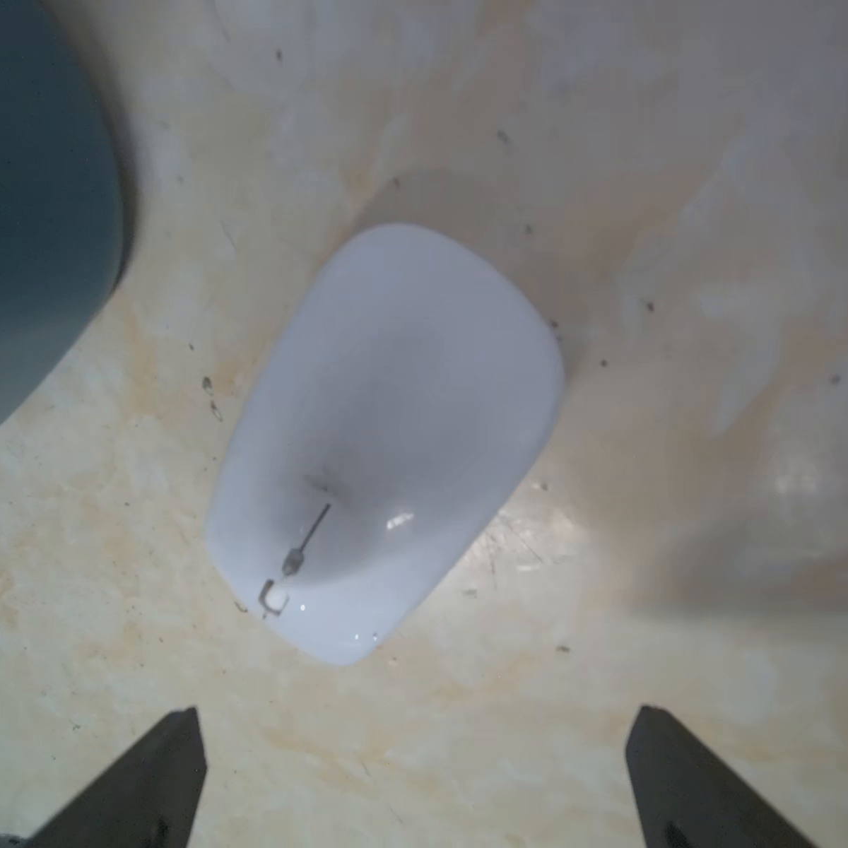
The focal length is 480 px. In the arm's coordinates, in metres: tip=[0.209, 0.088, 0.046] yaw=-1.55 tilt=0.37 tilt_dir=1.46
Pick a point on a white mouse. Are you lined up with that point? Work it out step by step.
White mouse: pixel (393, 431)
Going straight down, the gripper lands at: (471, 597)
Error right in the picture ≈ -0.016 m
Error up in the picture ≈ 0.046 m
Picture right, in the arm's axes = (cos(yaw), sin(yaw)) = (cos(-1.55), sin(-1.55)) = (0.021, -1.000)
Picture up, in the arm's axes = (-sin(yaw), cos(yaw)) = (1.000, 0.021)
Move = error right × picture right + error up × picture up = -0.016 × (0.021, -1.000) + 0.046 × (1.000, 0.021) = (0.046, 0.017) m
Goal = tip + move = (0.209, 0.088) + (0.046, 0.017) = (0.255, 0.105) m
Distance to move = √(0.046² + 0.017²) = 0.049 m
Lined up (within 0.02 m)? 0.049 ≥ 0.02, so no
